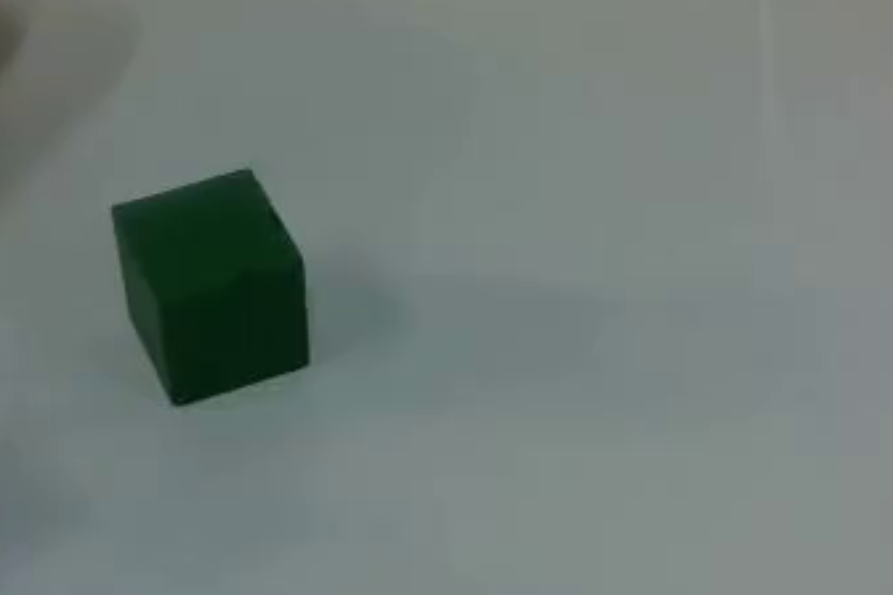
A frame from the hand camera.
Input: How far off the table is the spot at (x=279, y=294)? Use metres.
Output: 0.037 meters
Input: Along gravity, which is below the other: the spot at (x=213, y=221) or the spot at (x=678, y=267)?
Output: The spot at (x=678, y=267)
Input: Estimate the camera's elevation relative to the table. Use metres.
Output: 0.384 meters
